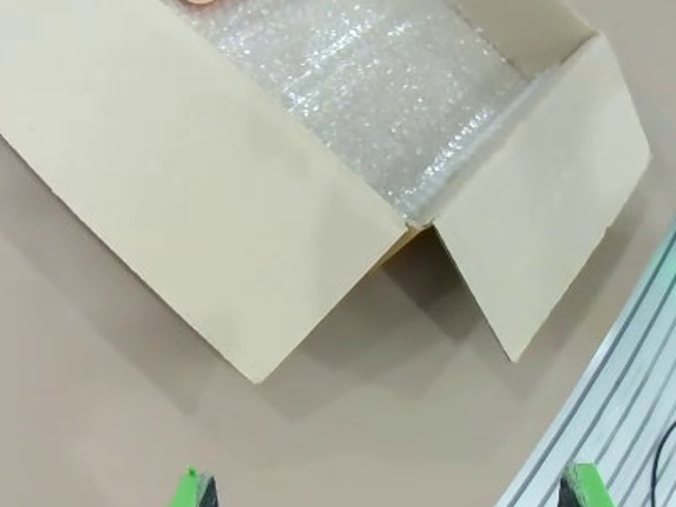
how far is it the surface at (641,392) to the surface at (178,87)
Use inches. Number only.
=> 23.8
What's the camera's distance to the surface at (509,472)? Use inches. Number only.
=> 16.7
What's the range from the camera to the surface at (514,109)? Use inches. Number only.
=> 17.9
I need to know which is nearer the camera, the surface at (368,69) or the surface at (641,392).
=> surface at (368,69)
